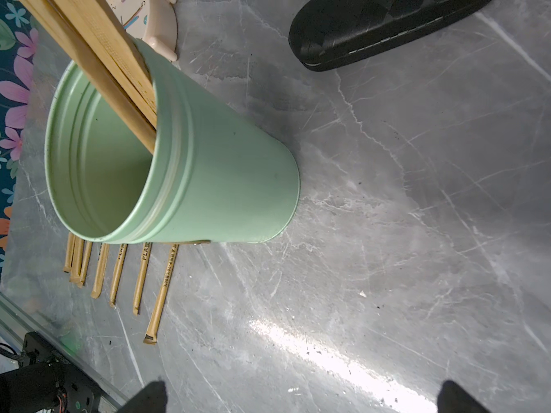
Gust hitting the laid straw at column 145, row 263 on its centre-facing side: would it move left or right in the photo?
left
If this image were projected onto a see-through screen, is the laid straw at column 145, row 263 on the right or left for viewers on the projector's side?
left
